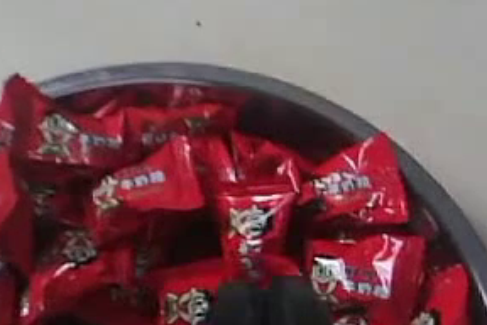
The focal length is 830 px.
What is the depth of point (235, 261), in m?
0.269
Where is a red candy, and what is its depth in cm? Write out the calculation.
Location: (371, 273)
Edge pixels: (309, 277), (419, 285)
Apparent span = √((419 − 309)² + (285 − 277)²) = 110 px
Actual span ≈ 3.4 cm
Distance = focal length × actual span / apparent span = 830 × 3.4 / 110 = 25.7 cm
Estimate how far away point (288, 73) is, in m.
0.336
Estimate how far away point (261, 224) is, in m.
0.268
